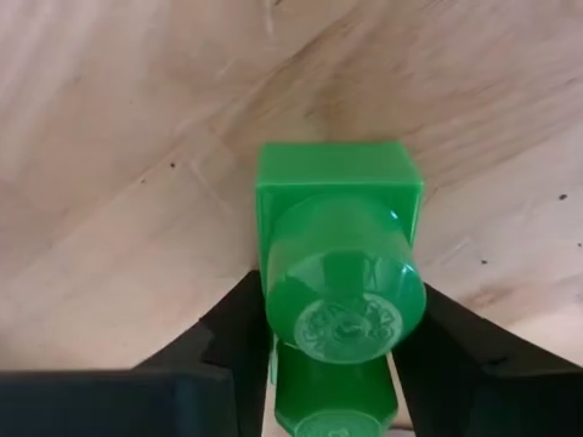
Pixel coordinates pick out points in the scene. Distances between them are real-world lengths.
The distance from the spot at pixel x=364, y=247 to the spot at pixel x=312, y=61 is 0.038m.
Taking the spot at pixel x=364, y=247 as the reference, the spot at pixel x=174, y=185 is farther away by 0.027m.
The depth at the spot at pixel x=41, y=119 is 0.079m.
From the viewpoint of this photo, the spot at pixel x=1, y=134 is 0.081m away.
The image puts the spot at pixel x=312, y=61 at a depth of 0.076m.
The distance separating the spot at pixel x=215, y=327 and the spot at pixel x=536, y=278 is roughly 0.094m.
Measured from the camera, the spot at pixel x=536, y=278 is 0.113m away.
In the real scene, the spot at pixel x=174, y=185 and the spot at pixel x=41, y=119 are separated by 0.029m, point to point.
